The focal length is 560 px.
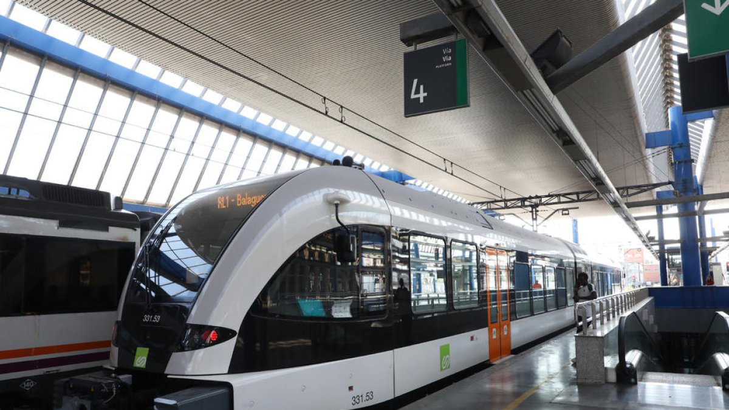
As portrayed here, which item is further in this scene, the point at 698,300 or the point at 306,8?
the point at 698,300

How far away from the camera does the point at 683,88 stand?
29.8 feet

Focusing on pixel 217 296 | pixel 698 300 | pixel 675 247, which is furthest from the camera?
pixel 675 247

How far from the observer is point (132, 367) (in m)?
5.78

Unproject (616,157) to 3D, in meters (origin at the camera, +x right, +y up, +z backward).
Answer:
(11.00, 2.07, -24.61)

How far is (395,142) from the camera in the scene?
2094 centimetres

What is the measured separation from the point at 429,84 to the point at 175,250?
4.48 metres

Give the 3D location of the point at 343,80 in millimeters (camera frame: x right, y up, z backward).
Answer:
(-554, 3293, -14898)

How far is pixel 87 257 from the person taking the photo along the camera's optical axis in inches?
313

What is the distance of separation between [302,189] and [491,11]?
2.90 metres

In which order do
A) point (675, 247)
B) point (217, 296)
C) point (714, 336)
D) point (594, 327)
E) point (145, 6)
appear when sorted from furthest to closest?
point (675, 247), point (714, 336), point (145, 6), point (594, 327), point (217, 296)

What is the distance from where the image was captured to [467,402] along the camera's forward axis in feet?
23.3

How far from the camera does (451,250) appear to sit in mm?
9133

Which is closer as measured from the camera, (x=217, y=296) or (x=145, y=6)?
(x=217, y=296)

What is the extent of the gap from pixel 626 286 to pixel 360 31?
32.4 m

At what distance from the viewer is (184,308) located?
5.54m

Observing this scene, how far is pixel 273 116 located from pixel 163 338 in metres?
13.5

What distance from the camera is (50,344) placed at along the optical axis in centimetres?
718

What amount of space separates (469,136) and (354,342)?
47.6 ft

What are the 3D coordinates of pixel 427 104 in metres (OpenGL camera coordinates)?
(0.94, 1.49, -8.35)

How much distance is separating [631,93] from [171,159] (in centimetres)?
1962

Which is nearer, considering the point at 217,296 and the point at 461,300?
the point at 217,296

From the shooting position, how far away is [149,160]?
83.3ft
